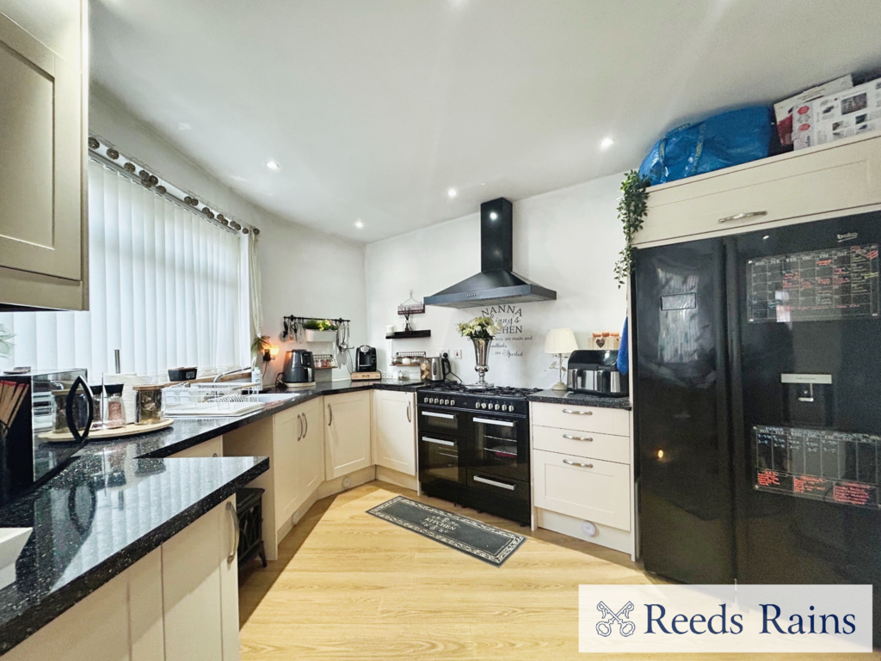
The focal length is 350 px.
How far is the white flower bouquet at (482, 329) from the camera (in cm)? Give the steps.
Opposite edges: (457, 327), (501, 328)
Real size ≈ 37.6 cm
Size in pixels = √((501 - 457)² + (328 - 327)²) = 44 px
Depth = focal length · real size / size in pixels = 350 · 37.6 / 44 = 299.1 cm
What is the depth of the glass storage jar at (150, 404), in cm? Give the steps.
Opposite edges: (148, 384), (148, 423)
Real size ≈ 16.9 cm
Size in pixels = 423 - 384 = 39 px
Depth = focal length · real size / size in pixels = 350 · 16.9 / 39 = 151.7 cm
